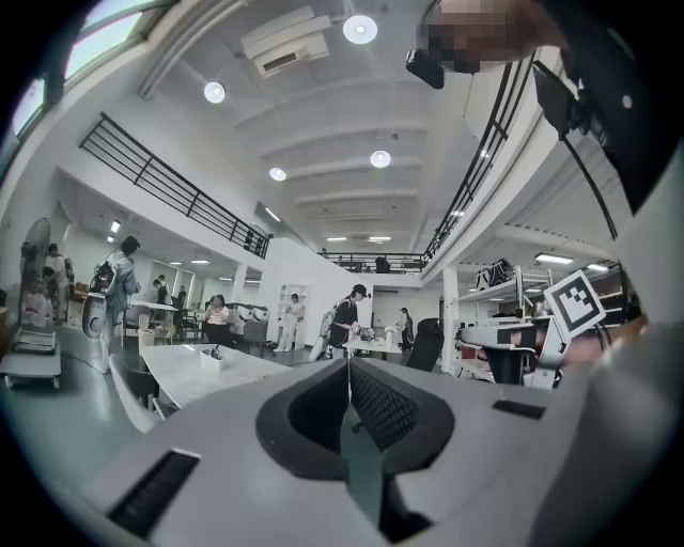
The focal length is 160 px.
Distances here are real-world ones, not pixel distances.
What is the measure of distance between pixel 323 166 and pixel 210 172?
141.63 inches

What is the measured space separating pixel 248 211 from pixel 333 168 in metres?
3.309

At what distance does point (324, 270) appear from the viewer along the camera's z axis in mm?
4849

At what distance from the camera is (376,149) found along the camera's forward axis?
420.7 centimetres

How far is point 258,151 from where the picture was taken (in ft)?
14.127

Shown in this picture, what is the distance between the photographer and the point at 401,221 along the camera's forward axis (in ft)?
23.581

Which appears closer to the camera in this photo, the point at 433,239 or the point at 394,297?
the point at 433,239

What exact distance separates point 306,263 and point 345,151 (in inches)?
152.34

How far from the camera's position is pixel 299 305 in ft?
13.863

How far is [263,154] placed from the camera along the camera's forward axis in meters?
4.464

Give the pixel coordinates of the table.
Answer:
(192, 368)

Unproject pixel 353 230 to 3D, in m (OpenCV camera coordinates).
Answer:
(0.416, -2.476, 8.381)

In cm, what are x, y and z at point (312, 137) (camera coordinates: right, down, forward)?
(-100.1, -426.2, 395.9)

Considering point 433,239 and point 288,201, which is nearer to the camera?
point 433,239

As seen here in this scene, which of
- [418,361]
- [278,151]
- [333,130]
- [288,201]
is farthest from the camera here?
[288,201]

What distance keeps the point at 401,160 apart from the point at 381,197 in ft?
5.579

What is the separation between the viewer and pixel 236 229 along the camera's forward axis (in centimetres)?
449.7

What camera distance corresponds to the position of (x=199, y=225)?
3.042 m
